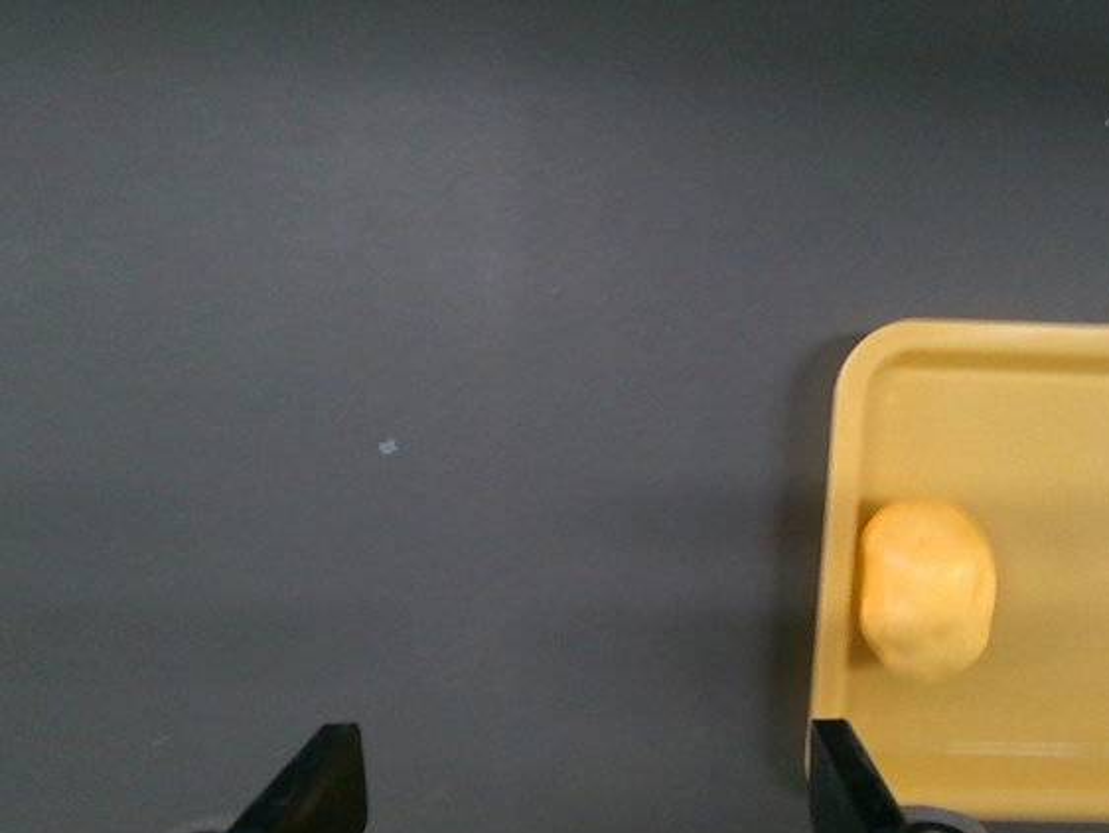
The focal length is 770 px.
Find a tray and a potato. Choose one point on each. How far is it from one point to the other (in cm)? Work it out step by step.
Tray: pixel (1098, 445), depth: about 40.6 cm
Potato: pixel (928, 563), depth: about 36.6 cm
Offset in the image plane: about 12.2 cm
Depth offset = 40.6 - 36.6 = 4.0 cm
Distance = sqrt(offset in the image plane^2 + depth offset^2) = sqrt(12.2^2 + 4.0^2) = 12.8 cm
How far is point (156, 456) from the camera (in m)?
0.408
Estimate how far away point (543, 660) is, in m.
0.430
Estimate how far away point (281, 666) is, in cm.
43.0
